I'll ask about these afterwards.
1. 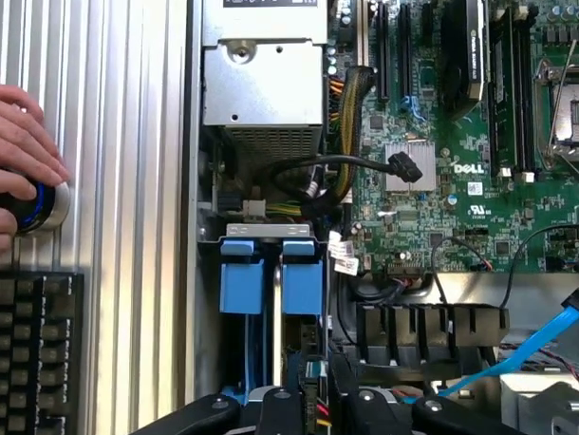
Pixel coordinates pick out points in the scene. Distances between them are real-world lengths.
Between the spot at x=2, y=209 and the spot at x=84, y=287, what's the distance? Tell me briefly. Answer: That's roughly 3.9 in.
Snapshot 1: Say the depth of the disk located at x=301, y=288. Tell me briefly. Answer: The depth is 7.8 in.
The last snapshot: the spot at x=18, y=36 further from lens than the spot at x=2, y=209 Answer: Yes.
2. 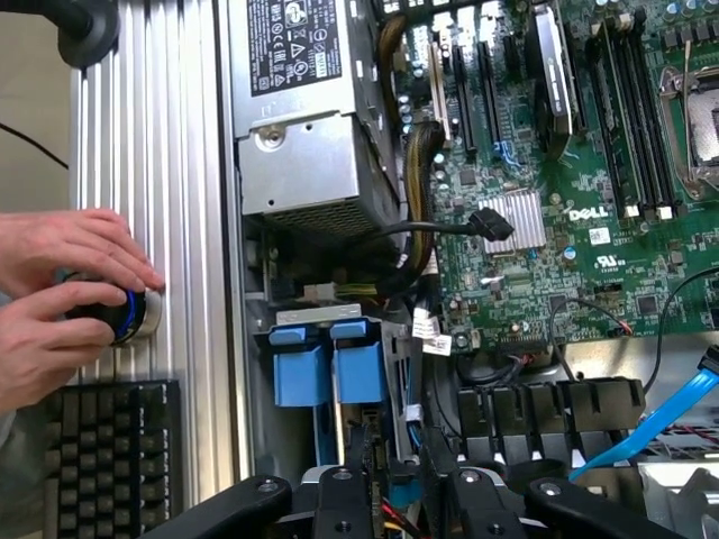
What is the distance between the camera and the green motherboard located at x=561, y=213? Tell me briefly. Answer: Around 13.1 in.
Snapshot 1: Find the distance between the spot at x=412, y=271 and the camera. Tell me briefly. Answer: Close to 12.9 in.
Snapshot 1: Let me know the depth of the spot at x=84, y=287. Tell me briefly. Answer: That's 13.9 in.
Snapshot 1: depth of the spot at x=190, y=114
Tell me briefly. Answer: Somewhere near 7.6 in.
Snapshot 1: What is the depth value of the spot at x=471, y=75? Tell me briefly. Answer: 10.8 in or so.
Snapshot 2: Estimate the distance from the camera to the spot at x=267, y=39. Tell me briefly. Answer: That's 9.3 in.
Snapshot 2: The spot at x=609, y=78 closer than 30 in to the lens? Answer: Yes.
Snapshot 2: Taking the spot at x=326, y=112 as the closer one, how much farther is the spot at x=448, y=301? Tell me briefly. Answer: The gap is 4.7 in.
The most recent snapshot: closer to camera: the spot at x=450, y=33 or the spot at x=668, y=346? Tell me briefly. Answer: It looks like the spot at x=668, y=346 is nearer.
